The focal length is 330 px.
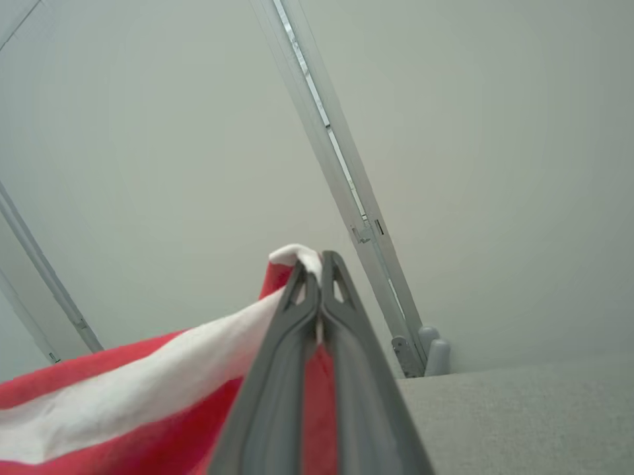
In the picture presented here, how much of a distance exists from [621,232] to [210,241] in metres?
0.810

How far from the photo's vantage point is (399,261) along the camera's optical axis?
0.676m

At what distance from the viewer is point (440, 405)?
0.335m

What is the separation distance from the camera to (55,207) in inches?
35.67

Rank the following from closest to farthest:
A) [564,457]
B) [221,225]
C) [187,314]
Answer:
1. [564,457]
2. [221,225]
3. [187,314]

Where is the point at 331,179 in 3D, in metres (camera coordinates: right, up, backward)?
(0.029, 0.117, -0.657)

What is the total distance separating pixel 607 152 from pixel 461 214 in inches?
9.03

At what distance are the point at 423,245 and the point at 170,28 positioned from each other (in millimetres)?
670

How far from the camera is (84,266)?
979 mm

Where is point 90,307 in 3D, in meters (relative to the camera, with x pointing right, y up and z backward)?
(-0.743, -0.231, -1.043)

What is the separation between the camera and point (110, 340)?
106.1cm

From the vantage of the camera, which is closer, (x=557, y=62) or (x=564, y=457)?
(x=564, y=457)

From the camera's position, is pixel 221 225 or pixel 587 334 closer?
pixel 587 334

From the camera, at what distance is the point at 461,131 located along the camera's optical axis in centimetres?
56.0

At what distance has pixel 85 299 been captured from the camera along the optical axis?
103.5cm

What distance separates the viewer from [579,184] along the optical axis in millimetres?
528

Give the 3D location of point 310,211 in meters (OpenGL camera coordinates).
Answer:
(-0.012, 0.055, -0.695)

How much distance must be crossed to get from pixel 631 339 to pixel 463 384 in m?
0.466

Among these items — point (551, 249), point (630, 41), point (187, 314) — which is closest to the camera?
point (630, 41)

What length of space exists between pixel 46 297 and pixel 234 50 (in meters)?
0.967

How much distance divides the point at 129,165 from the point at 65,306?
58.0cm

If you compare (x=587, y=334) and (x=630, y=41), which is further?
(x=587, y=334)

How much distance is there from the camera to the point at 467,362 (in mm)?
711
